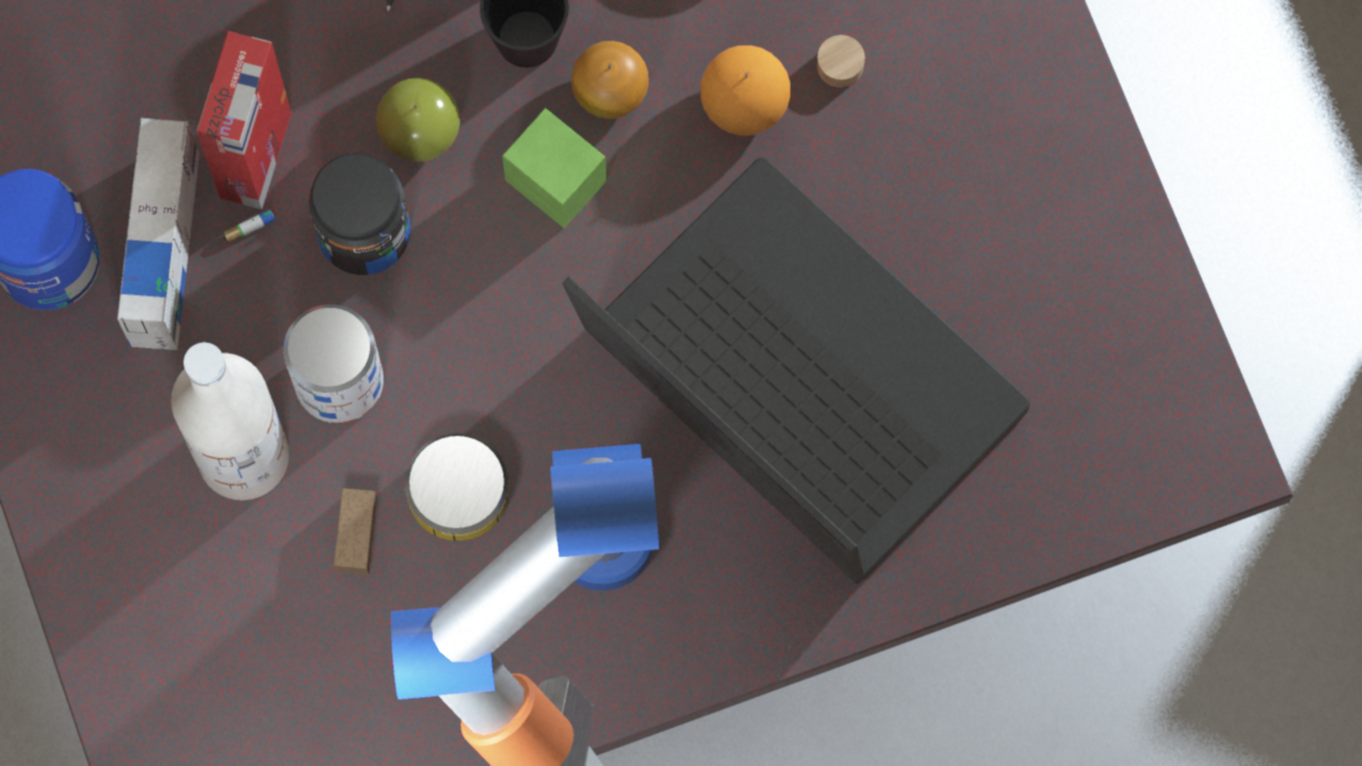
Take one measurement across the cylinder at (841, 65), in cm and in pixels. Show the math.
Real size ≈ 4.5 cm
Edges: (841, 35), (841, 87)
Size in the image = 87 − 35 = 52 px
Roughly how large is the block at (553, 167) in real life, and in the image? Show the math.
Real size ≈ 8.1 cm
Edges: (518, 138), (591, 198)
Size in the image = √((591 − 518)² + (198 − 138)²) = 94 px
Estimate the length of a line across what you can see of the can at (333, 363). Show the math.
Real size ≈ 7.3 cm
Edges: (290, 378), (376, 349)
Size in the image = √((376 − 290)² + (378 − 349)²) = 91 px
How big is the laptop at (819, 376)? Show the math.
Real size ≈ 31.3 cm
Edges: (674, 240), (946, 494)
Size in the image = √((946 − 674)² + (494 − 240)²) = 372 px
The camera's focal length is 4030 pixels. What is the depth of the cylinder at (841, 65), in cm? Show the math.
Depth = focal length × real size ÷ size in the image = 4030 × 4.5 ÷ 52 = 348.8 cm
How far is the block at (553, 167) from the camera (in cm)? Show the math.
Depth = focal length × real size ÷ size in the image = 4030 × 8.1 ÷ 94 = 347.3 cm
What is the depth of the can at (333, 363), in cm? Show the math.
Depth = focal length × real size ÷ size in the image = 4030 × 7.3 ÷ 91 = 323.3 cm
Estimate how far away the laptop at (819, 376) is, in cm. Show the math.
Depth = focal length × real size ÷ size in the image = 4030 × 31.3 ÷ 372 = 339.1 cm
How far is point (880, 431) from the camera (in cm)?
334.2
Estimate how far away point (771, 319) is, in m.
3.366
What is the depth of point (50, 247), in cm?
325.6
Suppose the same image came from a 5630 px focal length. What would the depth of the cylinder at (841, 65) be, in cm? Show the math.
Depth = focal length × real size ÷ size in the image = 5630 × 4.5 ÷ 52 = 487.2 cm
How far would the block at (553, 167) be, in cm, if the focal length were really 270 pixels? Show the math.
Depth = focal length × real size ÷ size in the image = 270 × 8.1 ÷ 94 = 23.3 cm
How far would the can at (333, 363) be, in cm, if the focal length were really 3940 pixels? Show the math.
Depth = focal length × real size ÷ size in the image = 3940 × 7.3 ÷ 91 = 316.1 cm
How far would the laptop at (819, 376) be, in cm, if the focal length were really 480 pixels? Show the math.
Depth = focal length × real size ÷ size in the image = 480 × 31.3 ÷ 372 = 40.4 cm
